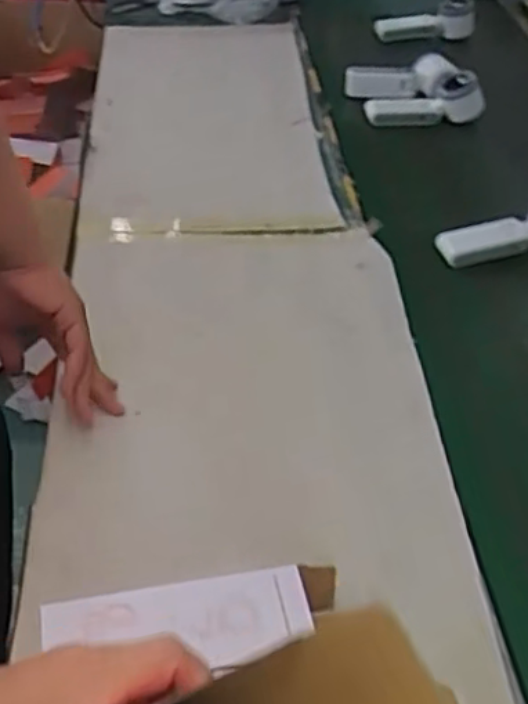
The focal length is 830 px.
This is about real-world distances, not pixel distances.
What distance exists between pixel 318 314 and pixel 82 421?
0.309 meters

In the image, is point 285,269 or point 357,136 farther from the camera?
point 357,136

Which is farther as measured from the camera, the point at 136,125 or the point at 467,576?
the point at 136,125

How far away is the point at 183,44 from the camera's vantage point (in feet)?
4.637

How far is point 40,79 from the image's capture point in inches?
73.70

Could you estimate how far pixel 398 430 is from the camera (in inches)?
31.17

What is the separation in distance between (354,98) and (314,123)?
0.167 m

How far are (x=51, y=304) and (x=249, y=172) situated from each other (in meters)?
0.445

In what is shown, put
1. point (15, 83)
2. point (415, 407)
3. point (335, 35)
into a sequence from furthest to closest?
point (15, 83), point (335, 35), point (415, 407)

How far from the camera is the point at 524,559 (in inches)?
43.81

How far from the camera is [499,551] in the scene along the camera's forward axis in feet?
3.708

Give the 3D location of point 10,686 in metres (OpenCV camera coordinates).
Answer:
(-0.105, 0.138, 0.344)

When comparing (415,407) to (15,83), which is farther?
(15,83)

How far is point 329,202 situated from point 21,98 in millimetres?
1084

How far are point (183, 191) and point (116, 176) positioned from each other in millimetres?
91

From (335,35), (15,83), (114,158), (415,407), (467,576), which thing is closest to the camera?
(467,576)

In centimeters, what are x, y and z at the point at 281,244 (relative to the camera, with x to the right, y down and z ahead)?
(2.0, -12.7, 97.1)

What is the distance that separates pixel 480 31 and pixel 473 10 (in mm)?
37

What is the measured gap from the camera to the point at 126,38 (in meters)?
1.384

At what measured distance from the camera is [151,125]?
3.746 ft

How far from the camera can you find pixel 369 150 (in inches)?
53.24

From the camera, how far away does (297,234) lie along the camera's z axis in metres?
0.974

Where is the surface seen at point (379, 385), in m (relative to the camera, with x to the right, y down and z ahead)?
(0.114, 0.032, 0.827)
